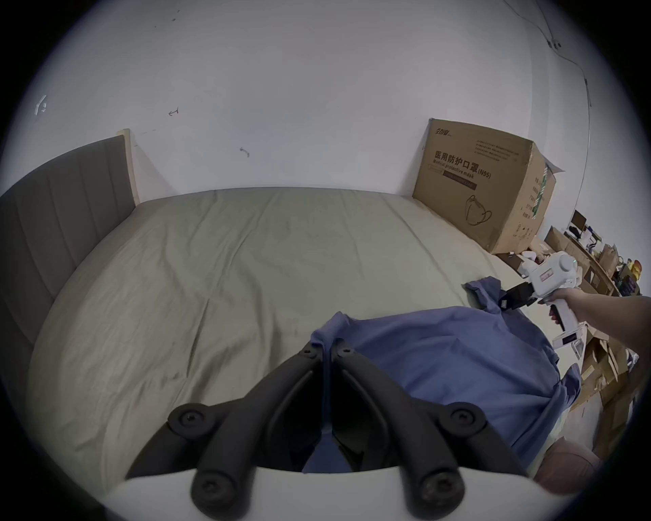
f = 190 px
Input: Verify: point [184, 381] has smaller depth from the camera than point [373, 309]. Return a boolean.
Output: true
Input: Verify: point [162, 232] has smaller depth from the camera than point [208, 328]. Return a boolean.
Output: false
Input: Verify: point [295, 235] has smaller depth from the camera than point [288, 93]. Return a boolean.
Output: true
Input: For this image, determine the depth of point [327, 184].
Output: approx. 897 mm
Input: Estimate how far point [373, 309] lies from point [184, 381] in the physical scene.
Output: approx. 303 mm
